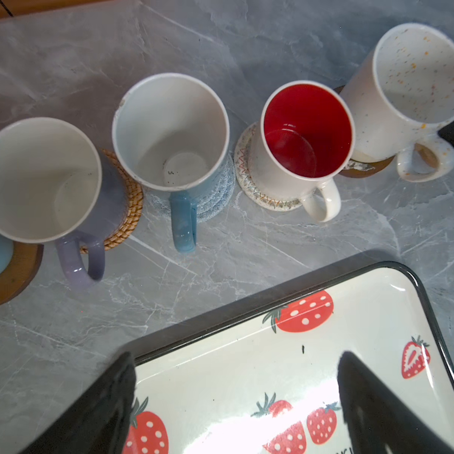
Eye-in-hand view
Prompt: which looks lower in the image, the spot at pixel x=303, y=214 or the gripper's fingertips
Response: the gripper's fingertips

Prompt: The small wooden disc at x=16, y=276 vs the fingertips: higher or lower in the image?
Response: higher

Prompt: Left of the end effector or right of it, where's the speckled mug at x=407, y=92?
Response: right

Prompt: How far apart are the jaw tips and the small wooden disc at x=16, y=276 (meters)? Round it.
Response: 0.26 meters

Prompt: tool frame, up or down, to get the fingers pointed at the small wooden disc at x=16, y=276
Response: down

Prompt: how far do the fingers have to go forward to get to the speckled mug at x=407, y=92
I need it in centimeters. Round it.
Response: 24 centimeters

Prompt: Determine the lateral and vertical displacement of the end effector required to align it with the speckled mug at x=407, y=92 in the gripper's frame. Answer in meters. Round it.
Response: 0.19 meters to the right and 0.08 meters up

